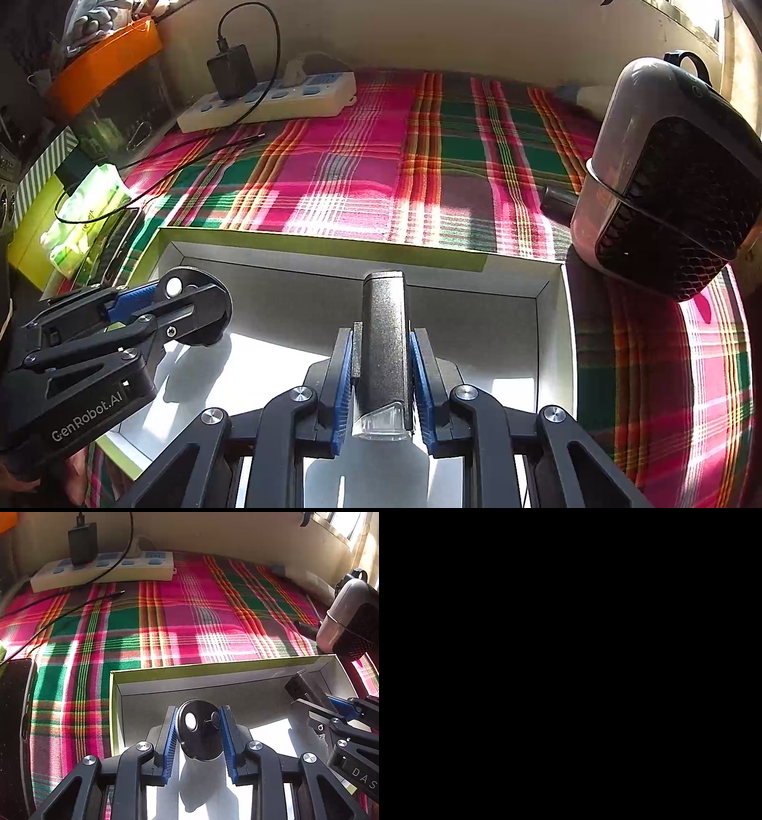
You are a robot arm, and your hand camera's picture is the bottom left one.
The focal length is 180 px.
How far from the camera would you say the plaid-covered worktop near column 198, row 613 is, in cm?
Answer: 21.7 cm
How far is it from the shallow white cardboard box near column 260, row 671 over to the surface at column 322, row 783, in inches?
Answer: 4.8 in
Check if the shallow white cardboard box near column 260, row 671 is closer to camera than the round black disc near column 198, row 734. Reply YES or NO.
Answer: NO
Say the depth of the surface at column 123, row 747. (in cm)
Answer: 11.2 cm
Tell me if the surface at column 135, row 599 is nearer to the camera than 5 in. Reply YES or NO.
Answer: NO
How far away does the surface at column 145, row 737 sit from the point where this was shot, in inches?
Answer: 4.9 in
